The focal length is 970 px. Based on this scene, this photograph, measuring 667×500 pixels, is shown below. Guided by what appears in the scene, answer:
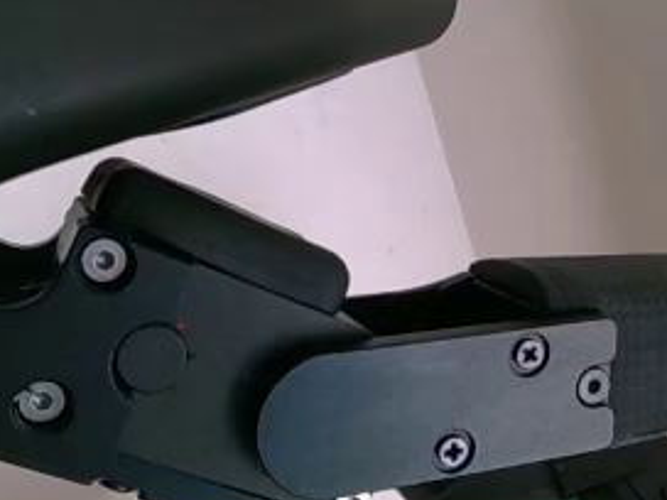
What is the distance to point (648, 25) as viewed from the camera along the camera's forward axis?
25.06 inches

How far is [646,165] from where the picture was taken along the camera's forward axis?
67.4cm

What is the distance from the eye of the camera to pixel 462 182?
2.307ft

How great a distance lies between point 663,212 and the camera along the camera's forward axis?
2.244ft

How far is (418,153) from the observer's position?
0.659m

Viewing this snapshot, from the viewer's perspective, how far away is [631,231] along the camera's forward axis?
2.275 feet

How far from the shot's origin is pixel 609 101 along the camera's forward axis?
26.03 inches

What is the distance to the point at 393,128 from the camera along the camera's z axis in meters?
0.621

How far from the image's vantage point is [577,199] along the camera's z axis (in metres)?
0.691
